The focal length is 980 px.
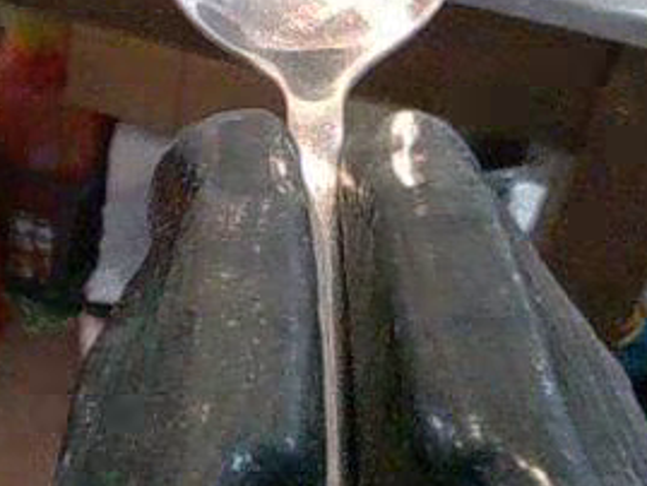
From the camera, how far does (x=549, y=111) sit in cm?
54.0

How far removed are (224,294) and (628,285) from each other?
54.8 centimetres

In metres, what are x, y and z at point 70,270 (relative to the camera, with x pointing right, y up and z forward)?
(-0.326, -0.035, 1.249)

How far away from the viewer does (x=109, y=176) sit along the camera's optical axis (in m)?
1.14

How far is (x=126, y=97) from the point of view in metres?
1.09

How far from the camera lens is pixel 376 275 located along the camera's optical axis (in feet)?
0.25

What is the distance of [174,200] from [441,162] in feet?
0.08

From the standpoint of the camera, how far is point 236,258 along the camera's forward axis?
71 mm

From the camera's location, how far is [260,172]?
0.272 ft

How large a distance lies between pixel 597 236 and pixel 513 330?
20.61 inches

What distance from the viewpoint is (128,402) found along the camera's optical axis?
2.48 inches

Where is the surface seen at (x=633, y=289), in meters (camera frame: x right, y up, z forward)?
(0.176, -0.025, 0.586)

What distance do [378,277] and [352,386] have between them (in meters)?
0.01

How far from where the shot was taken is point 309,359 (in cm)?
6.5

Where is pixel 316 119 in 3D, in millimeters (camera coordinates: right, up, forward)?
(-1, 14, 111)

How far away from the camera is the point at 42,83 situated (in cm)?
111.9

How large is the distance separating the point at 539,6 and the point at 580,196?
12.3cm
